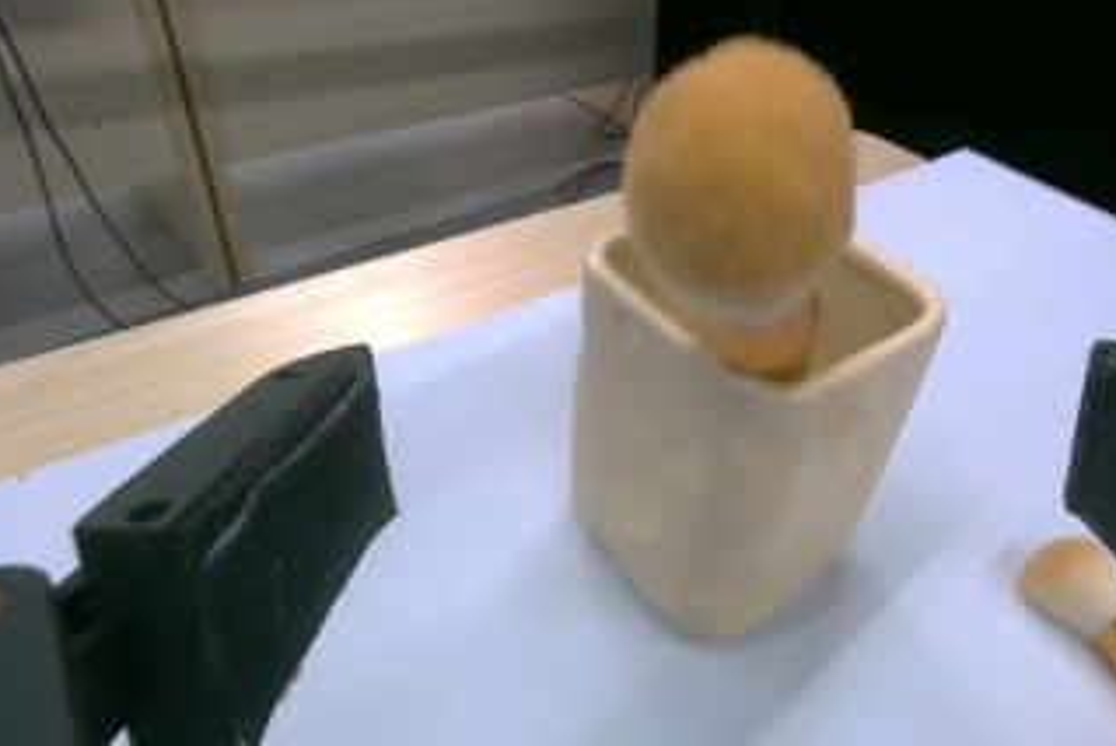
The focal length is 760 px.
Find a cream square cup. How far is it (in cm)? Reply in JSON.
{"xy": [725, 464], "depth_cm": 18.6}
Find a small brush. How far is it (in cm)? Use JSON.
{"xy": [736, 166], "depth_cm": 11.7}
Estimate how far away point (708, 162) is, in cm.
11.8
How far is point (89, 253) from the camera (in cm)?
138.6
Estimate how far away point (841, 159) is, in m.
0.127
